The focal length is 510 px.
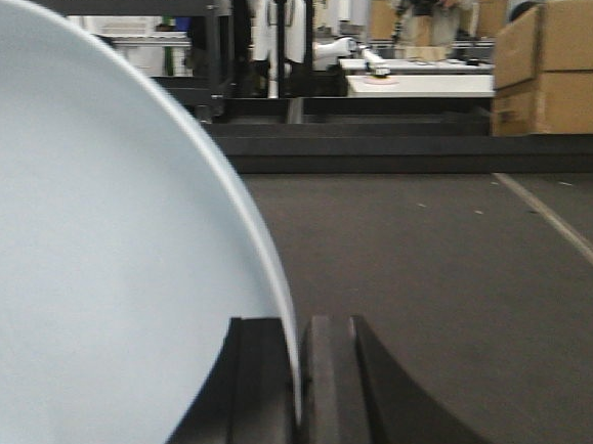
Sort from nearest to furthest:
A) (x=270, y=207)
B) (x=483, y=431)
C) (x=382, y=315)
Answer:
(x=483, y=431) < (x=382, y=315) < (x=270, y=207)

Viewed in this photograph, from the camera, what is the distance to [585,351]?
557mm

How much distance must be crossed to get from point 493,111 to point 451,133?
13.7 cm

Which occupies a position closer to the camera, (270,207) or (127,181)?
(127,181)

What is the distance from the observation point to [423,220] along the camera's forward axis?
914 mm

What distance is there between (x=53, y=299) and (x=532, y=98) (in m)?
1.256

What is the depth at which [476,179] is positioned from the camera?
115.6 cm

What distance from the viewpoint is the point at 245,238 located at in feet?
0.419

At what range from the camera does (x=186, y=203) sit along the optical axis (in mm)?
135

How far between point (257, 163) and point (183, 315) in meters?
1.105

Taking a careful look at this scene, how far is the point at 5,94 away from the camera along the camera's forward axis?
0.460 feet

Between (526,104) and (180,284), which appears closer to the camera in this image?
(180,284)

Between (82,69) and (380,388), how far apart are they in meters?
0.106

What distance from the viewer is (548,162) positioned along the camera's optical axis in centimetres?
119.5

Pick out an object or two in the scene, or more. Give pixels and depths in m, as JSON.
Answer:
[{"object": "plate", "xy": [89, 272], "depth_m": 0.146}]

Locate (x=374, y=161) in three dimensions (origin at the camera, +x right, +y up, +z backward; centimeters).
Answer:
(18.7, 14.7, -121.4)

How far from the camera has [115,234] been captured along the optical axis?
142 mm

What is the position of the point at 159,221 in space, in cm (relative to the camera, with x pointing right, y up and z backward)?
(-3.8, 0.0, -13.9)
